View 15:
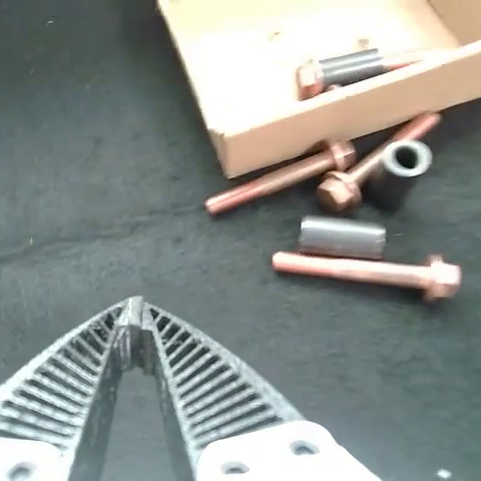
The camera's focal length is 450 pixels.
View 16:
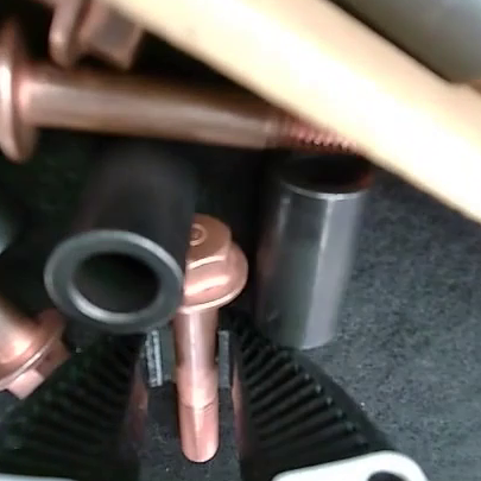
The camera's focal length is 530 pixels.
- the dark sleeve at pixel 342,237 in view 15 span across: 17 millimetres
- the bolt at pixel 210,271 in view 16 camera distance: 100 millimetres
